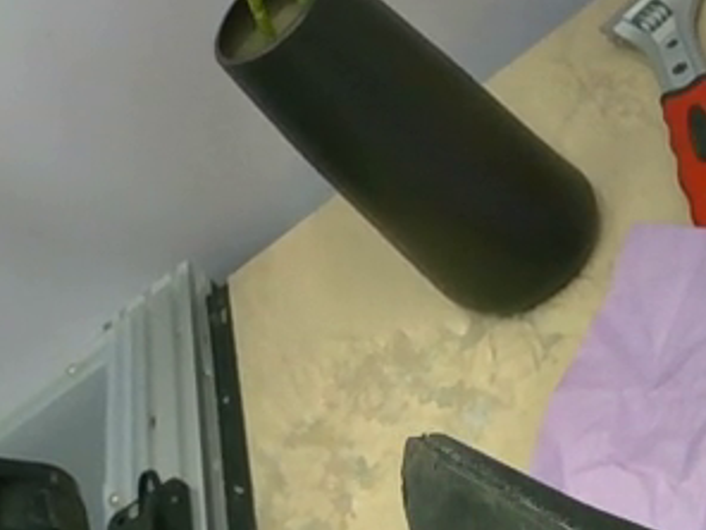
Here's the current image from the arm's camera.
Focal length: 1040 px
Along the camera's viewing axis, the spot at pixel (590, 485) is 480 millimeters out.
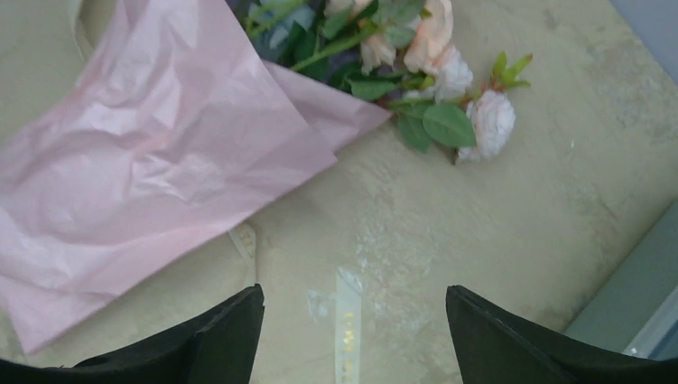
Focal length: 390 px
Along the camera's viewing axis, the spot at pixel (263, 220) is 382 millimeters out.
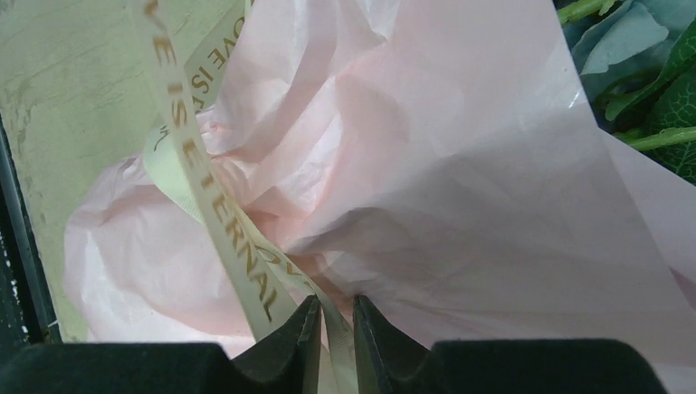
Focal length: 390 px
Along the camera's viewing axis, the spot at pixel (286, 307) is 148 millimeters out.
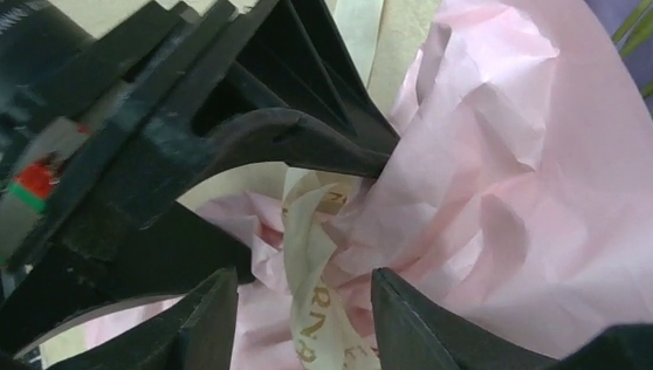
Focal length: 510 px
Along the camera's viewing axis, the spot at pixel (81, 328) is 316 millimeters out.
